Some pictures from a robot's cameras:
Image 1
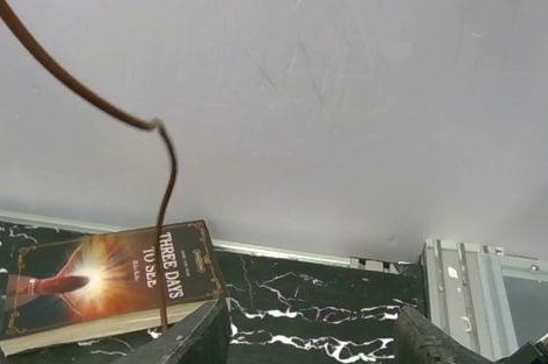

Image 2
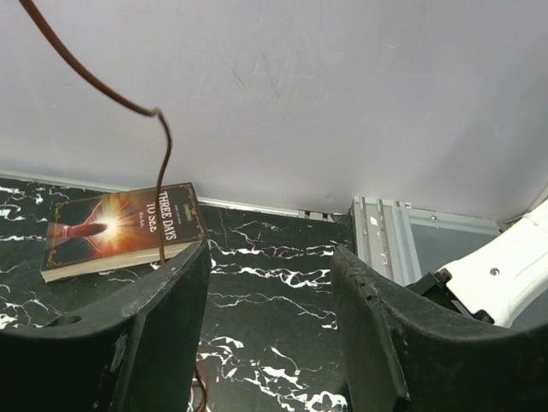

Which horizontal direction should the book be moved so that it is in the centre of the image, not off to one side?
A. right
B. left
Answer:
A.
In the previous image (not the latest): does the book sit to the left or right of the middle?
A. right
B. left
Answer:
B.
